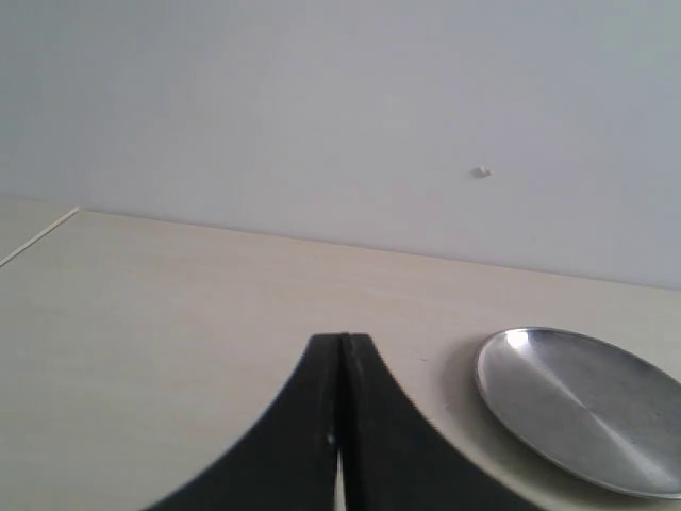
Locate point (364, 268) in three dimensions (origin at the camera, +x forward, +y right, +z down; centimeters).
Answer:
(65.7, 3.3, 4.7)

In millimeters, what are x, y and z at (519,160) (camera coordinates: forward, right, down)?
(653, 225, -89)

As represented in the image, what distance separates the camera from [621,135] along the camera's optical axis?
632mm

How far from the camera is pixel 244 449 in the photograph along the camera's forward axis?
72 millimetres

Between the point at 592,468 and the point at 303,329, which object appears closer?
the point at 592,468

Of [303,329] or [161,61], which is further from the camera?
[161,61]

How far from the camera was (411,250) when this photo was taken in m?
0.717

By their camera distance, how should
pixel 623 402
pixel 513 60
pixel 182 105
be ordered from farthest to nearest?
pixel 182 105
pixel 513 60
pixel 623 402

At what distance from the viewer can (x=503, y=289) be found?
0.650 meters

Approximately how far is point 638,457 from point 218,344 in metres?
0.358

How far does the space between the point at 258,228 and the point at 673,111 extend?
528 millimetres

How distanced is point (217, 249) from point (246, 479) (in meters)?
0.611

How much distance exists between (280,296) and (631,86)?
1.529 feet

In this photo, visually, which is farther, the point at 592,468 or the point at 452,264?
the point at 452,264

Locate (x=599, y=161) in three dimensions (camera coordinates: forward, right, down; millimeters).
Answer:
(648, 320, -86)

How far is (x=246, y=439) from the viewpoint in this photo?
0.075 m

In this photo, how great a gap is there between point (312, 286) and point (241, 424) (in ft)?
0.732

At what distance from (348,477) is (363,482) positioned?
0.029 meters

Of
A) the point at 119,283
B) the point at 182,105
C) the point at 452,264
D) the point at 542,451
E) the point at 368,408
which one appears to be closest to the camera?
the point at 368,408

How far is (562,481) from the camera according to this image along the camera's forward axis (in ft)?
1.252

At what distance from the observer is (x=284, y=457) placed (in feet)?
0.229

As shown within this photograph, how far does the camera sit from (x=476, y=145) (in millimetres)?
648

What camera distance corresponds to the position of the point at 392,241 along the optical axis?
0.713m
